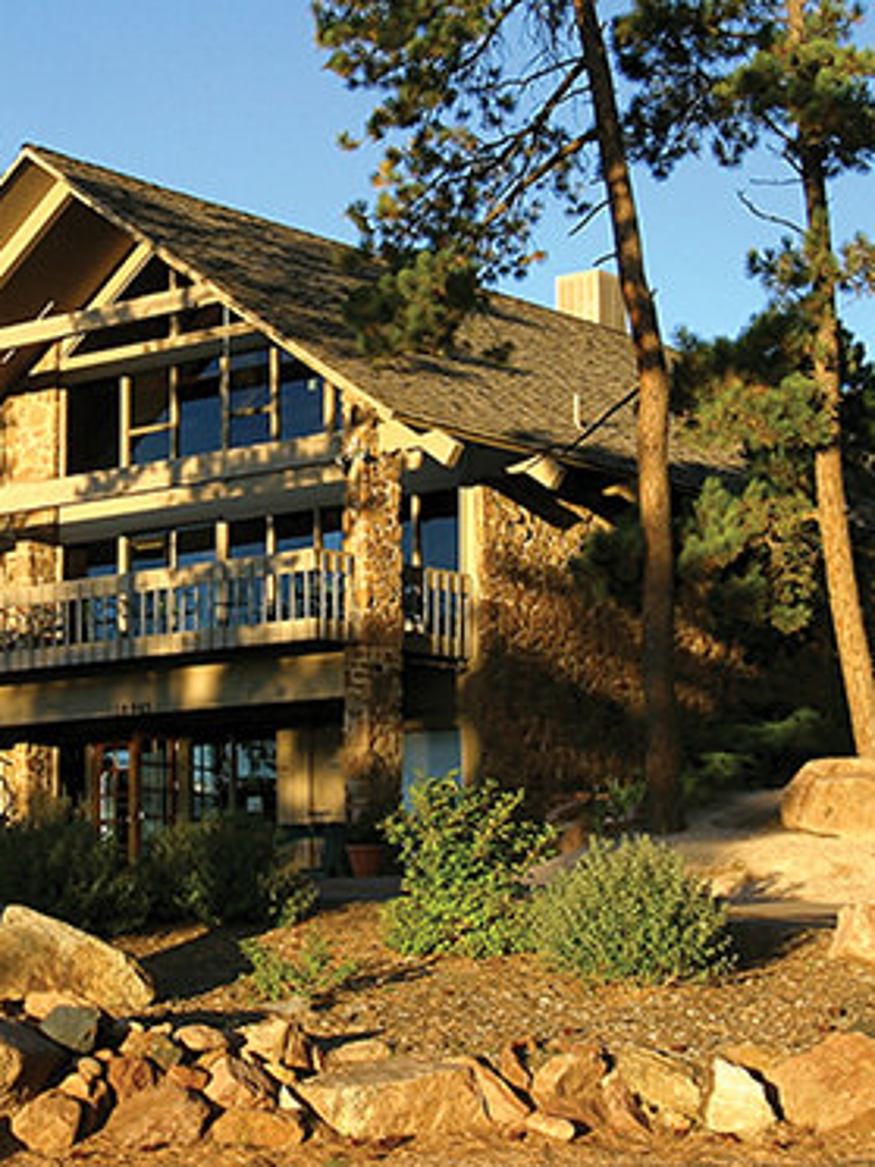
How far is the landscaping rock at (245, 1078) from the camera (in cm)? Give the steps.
Endpoints: (206, 1087), (277, 1087)
Physical span ≈ 34.8 cm
Apparent span = 277 - 206 = 71 px
Focal length ≈ 2020 px
Distance from the camera = focal length × physical span / apparent span = 2020 × 34.8 / 71 = 990.1 cm
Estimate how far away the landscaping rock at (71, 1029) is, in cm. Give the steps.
Endpoints: (38, 1027), (103, 1028)
Physical span ≈ 33.4 cm
Apparent span = √((103 - 38)² + (1028 - 1027)²) = 65 px
Distance from the camera = focal length × physical span / apparent span = 2020 × 33.4 / 65 = 1038.0 cm
